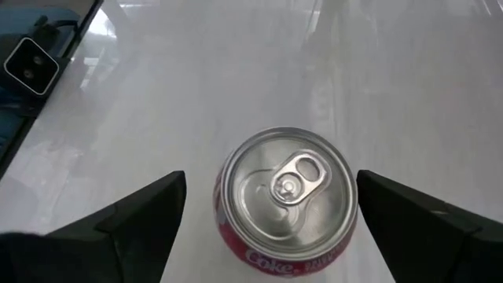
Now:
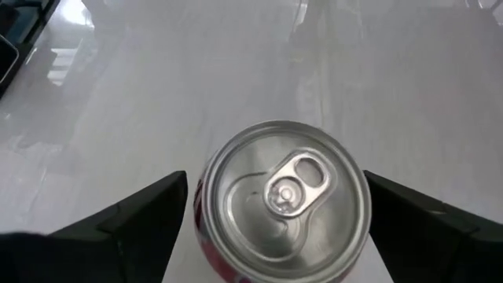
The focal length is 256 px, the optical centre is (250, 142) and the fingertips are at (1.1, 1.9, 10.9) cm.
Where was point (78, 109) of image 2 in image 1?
[104, 114]
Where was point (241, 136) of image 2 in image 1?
[252, 139]
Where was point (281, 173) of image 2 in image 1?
[285, 169]
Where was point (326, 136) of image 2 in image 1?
[323, 140]
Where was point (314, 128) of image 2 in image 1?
[314, 134]
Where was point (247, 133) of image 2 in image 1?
[257, 137]
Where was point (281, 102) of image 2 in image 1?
[295, 106]
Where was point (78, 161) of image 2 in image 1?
[99, 163]
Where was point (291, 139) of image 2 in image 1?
[294, 142]
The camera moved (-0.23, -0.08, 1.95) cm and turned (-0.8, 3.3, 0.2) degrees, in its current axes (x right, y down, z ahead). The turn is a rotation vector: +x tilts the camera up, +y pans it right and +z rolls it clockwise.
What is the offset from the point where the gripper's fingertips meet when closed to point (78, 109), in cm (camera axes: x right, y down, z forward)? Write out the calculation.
Match in image 1: (104, 114)
Lens distortion: small
Corrected for the turn = (104, 114) rotated by (0.8, -3.3, -0.2) degrees = (83, 110)
Disparity in x = 83 − 78 = 5 px, too small to triangulate
Estimated depth ≈ 24.1 cm
Right of the camera ≈ -16.4 cm
Down from the camera ≈ -3.1 cm
From the fingertips = (right, down, depth) − fingertips = (-16.4, -3.1, 24.1) − (1.1, 1.9, 10.9) = (-17.5, -5.0, 13.2) cm
Would closing now pinch that exact spot? no
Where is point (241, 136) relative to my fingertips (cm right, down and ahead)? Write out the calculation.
Match in image 1: (252, 139)
Lens distortion: small
Corrected for the turn = (252, 139) rotated by (0.8, -3.3, -0.2) degrees = (237, 135)
Disparity in x = 237 − 241 = -4 px, too small to triangulate
Estimated depth ≈ 8.9 cm
Right of the camera = (x − centre x) × depth / focal length = (241 − 250) × 8.9 / 256 = -0.3 cm
Down from the camera = (y − centre y) × depth / focal length = (136 − 142) × 8.9 / 256 = -0.2 cm
From the fingertips = (right, down, depth) − fingertips = (-0.3, -0.2, 8.9) − (1.1, 1.9, 10.9) = (-1.4, -2.1, -2.0) cm
Would closing now pinch that exact spot? no
